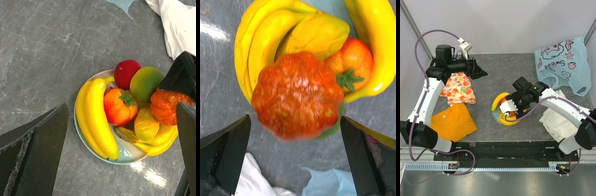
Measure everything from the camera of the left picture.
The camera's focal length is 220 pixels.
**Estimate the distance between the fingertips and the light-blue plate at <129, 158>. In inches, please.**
My estimate: 13.3 inches.

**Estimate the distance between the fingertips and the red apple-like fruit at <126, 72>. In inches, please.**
My estimate: 12.0 inches.

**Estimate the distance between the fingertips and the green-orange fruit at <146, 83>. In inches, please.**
My estimate: 10.7 inches.

